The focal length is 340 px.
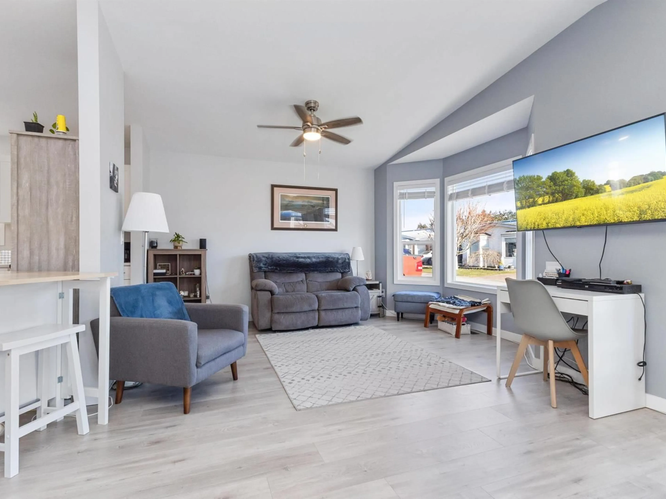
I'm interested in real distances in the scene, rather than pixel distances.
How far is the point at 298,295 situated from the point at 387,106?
2.63 meters

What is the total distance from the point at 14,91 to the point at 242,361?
3527 mm

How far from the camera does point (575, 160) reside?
2.51 metres

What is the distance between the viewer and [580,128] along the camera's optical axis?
2.63 metres

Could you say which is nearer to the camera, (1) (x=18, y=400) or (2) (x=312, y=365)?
(1) (x=18, y=400)

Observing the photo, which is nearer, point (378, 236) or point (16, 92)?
point (16, 92)

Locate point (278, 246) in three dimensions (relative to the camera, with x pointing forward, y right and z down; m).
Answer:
(5.71, -0.92, -0.05)

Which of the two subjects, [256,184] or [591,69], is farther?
[256,184]

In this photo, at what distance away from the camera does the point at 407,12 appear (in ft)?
7.74

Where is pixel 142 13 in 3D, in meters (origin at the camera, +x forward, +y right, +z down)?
(2.31, -1.29, -1.60)

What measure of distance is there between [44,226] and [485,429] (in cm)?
313

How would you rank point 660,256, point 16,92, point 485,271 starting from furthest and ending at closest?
point 485,271, point 16,92, point 660,256

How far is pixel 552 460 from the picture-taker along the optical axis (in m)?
1.67

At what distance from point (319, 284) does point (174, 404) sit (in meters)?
3.21

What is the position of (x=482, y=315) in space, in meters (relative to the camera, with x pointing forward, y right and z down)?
(4.53, 1.99, 0.89)

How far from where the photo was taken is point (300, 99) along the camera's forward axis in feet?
11.7

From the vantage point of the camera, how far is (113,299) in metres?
2.36

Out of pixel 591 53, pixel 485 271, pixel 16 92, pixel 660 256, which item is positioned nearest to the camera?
pixel 660 256

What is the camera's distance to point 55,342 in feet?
5.93

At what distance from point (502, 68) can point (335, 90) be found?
1579 millimetres

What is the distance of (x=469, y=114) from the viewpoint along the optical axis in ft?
12.3

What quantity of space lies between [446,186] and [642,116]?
3.01 m

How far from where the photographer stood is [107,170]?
2482 mm
